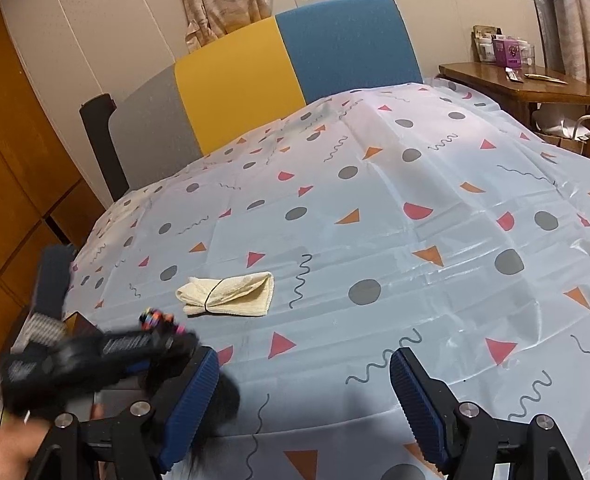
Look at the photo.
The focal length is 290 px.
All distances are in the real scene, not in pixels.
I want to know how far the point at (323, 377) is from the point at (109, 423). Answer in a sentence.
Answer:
The direct distance between the point at (323, 377) and the point at (109, 423) works out to 0.174 m.
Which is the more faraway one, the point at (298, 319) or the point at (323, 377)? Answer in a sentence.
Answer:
Measured from the camera, the farther of the point at (298, 319) and the point at (323, 377) is the point at (298, 319).
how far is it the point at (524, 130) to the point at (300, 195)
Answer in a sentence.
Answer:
The estimated distance from the point at (300, 195) to the point at (524, 130) is 0.449 m.
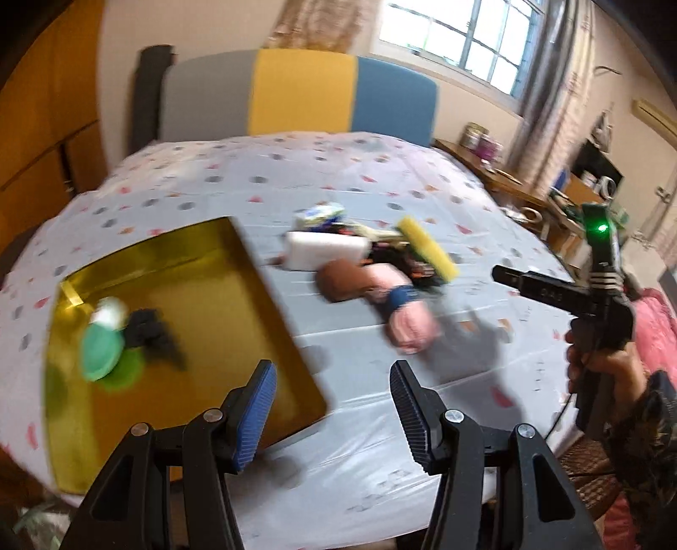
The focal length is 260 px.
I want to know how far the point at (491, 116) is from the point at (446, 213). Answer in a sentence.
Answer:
The direct distance between the point at (491, 116) and the point at (446, 213) works out to 1.265 m.
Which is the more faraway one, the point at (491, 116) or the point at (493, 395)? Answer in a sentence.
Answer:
Measured from the camera, the farther of the point at (491, 116) and the point at (493, 395) is the point at (491, 116).
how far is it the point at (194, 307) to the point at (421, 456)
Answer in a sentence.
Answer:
The estimated distance from the point at (421, 456) to the point at (194, 307) is 0.286 m.
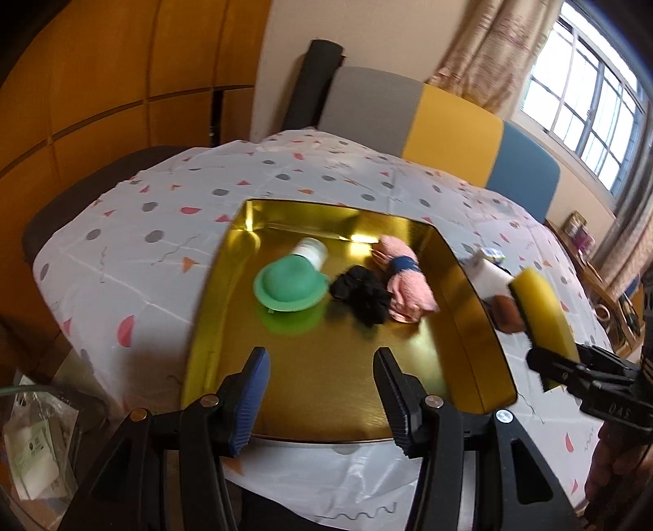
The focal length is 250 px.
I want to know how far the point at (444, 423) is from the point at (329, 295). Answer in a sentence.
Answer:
The direct distance between the point at (444, 423) and the point at (329, 295) works out to 0.223 m.
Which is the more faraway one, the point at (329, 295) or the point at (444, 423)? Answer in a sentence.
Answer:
Measured from the camera, the farther of the point at (329, 295) and the point at (444, 423) is the point at (329, 295).
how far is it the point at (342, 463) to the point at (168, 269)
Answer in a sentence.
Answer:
The estimated distance from the point at (168, 269) to the point at (342, 463) is 0.274 m.
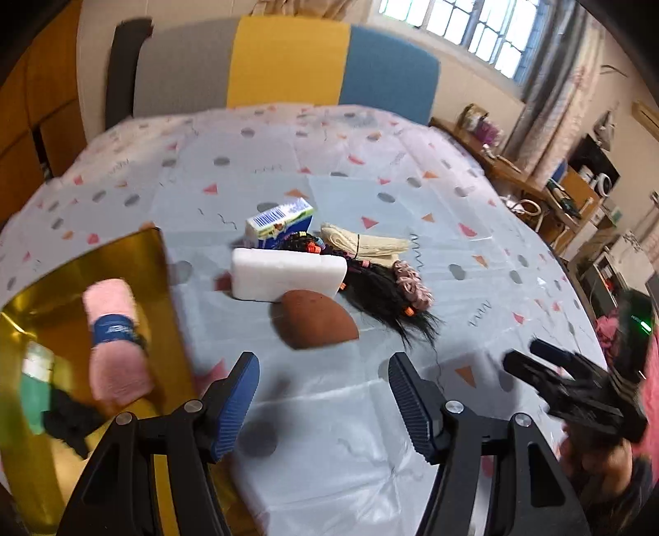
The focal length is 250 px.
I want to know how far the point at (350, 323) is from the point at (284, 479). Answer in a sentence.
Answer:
The direct distance between the point at (350, 323) and the point at (284, 479) works out to 0.138 m.
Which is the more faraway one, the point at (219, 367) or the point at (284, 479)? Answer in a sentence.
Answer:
Measured from the camera, the farther of the point at (219, 367) and the point at (284, 479) is the point at (219, 367).
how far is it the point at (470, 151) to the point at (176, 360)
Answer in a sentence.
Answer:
The estimated distance from the point at (176, 360) to the point at (470, 151) is 1.115 m.
